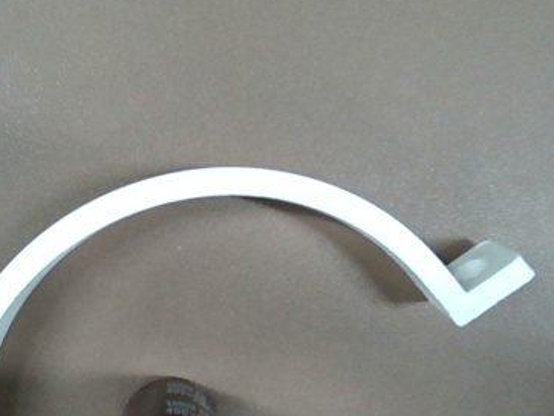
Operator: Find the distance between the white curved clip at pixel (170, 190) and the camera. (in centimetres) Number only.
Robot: 15.0
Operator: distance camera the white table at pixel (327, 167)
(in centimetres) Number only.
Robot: no white table in this image
